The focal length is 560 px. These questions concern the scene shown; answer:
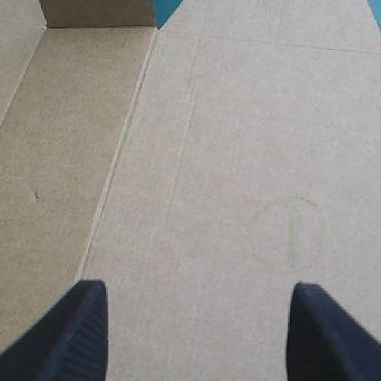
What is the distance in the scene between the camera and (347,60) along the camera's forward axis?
1.403ft

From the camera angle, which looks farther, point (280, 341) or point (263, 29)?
point (263, 29)

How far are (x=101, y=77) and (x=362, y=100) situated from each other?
0.199 metres

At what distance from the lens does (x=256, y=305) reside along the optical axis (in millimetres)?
333

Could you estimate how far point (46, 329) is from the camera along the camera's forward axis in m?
0.096

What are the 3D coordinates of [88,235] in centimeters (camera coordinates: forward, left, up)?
(36.6, 6.6, -3.0)

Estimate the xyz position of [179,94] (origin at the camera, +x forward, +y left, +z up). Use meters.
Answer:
(0.425, 0.009, 0.073)

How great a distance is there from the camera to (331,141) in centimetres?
38.9

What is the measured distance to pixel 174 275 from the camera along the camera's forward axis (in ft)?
1.137

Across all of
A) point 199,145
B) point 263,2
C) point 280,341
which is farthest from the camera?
point 263,2

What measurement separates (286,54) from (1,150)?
0.228 meters

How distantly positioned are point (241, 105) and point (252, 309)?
157 mm

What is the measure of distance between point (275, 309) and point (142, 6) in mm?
265

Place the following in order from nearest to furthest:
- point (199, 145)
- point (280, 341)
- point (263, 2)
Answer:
point (280, 341) → point (199, 145) → point (263, 2)

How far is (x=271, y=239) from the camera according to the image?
35.5cm

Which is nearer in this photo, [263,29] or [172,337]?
[172,337]

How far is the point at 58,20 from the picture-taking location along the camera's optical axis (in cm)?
47.0

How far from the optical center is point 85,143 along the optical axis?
0.407m

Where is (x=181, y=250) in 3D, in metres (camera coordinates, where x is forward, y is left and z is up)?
(0.355, 0.006, -0.038)

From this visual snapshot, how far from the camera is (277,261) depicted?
34.6 cm

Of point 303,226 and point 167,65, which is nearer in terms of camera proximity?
point 303,226

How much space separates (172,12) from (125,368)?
0.966ft

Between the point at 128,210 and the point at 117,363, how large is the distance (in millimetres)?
99
